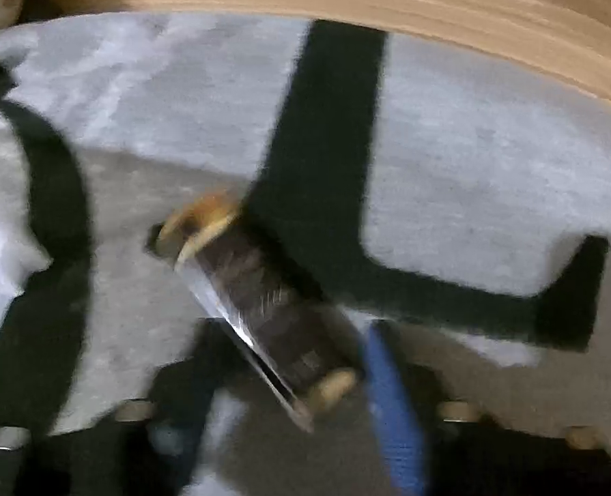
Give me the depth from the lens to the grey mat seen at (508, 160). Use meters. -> about 0.158 meters
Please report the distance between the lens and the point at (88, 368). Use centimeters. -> about 11.5 centimeters
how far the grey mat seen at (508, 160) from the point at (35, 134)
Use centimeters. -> about 20.7 centimeters
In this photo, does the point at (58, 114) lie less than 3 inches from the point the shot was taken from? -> no
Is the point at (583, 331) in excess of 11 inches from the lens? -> no
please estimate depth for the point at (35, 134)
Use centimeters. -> about 15.6 centimeters
